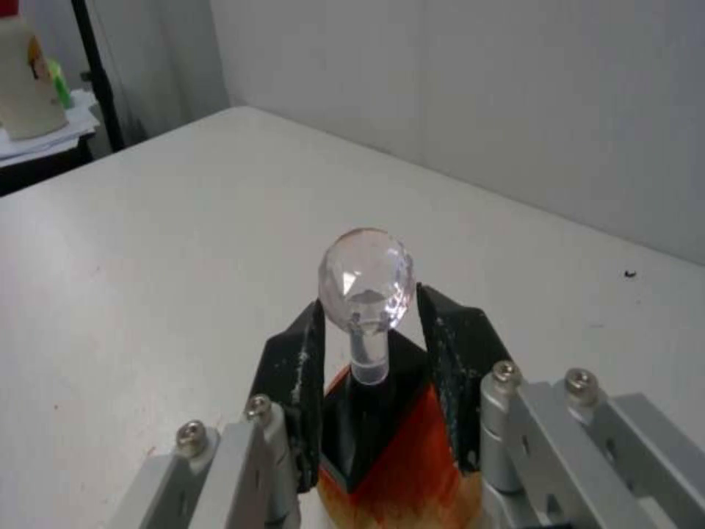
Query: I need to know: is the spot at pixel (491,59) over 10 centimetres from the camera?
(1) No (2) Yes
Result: 2
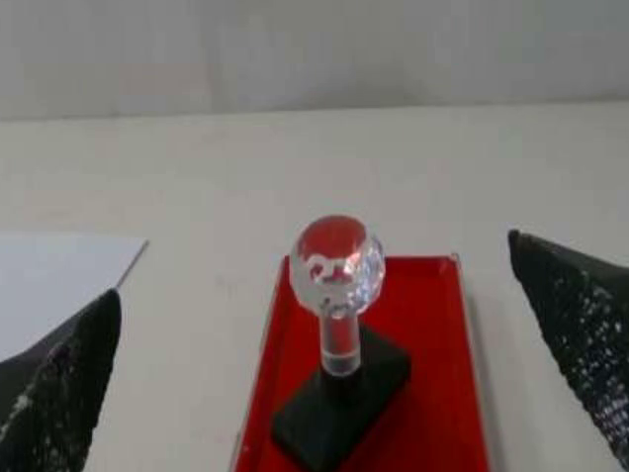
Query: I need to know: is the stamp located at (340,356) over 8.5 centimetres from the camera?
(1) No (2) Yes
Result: 2
